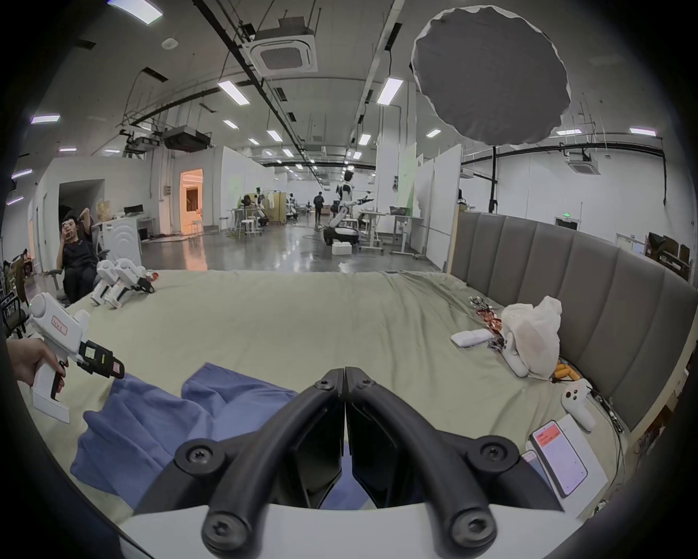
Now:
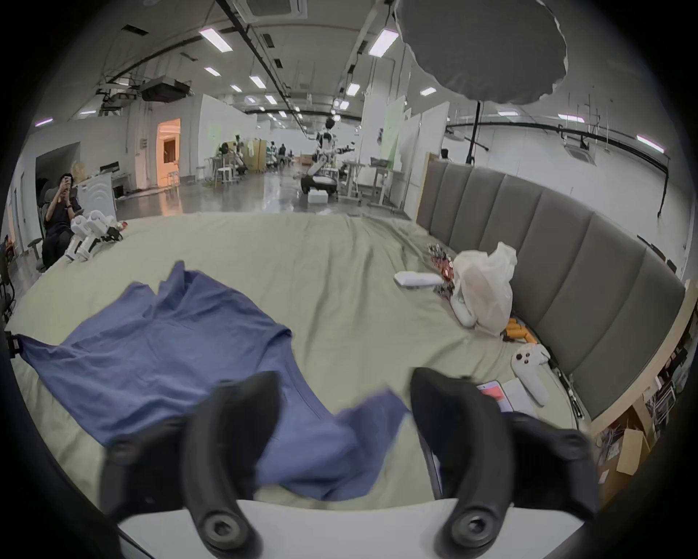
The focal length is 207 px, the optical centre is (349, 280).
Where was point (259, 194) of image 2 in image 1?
[280, 246]
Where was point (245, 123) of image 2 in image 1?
[264, 176]
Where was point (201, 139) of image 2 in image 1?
[223, 190]
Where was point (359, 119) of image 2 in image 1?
[372, 168]
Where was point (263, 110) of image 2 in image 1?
[280, 163]
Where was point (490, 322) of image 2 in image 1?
[541, 369]
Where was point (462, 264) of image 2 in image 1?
[514, 321]
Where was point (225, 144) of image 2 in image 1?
[246, 196]
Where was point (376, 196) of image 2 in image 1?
[396, 243]
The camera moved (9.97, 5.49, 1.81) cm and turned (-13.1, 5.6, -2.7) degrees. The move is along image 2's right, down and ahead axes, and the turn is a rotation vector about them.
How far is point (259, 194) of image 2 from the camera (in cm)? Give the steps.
Match in image 1: (280, 246)
Lens distortion: too large to triangulate
Depth by eye ≈ 359.7 cm
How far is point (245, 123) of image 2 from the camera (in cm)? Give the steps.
Match in image 1: (264, 176)
Lens distortion: too large to triangulate
Depth by eye ≈ 512.7 cm
